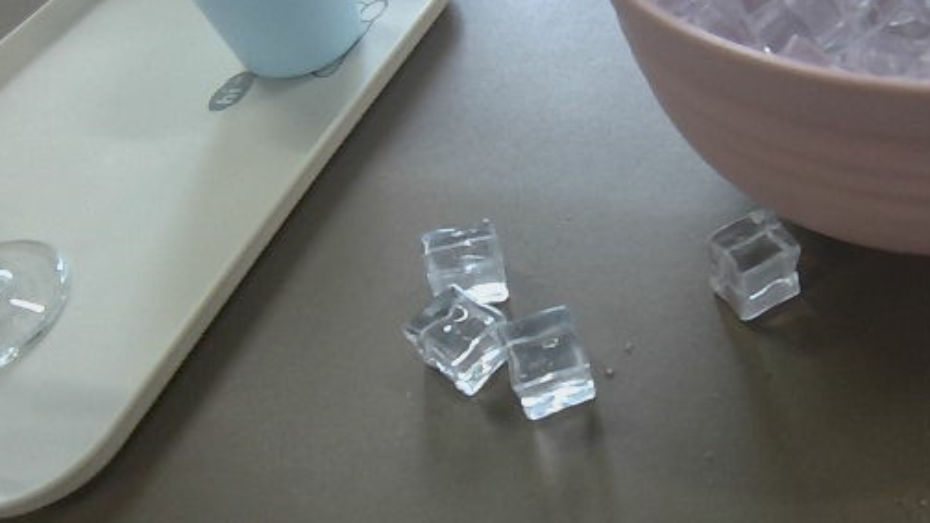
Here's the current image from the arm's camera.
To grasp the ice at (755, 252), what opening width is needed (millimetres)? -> 29 mm
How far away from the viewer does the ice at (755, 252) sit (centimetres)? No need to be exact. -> 25 cm
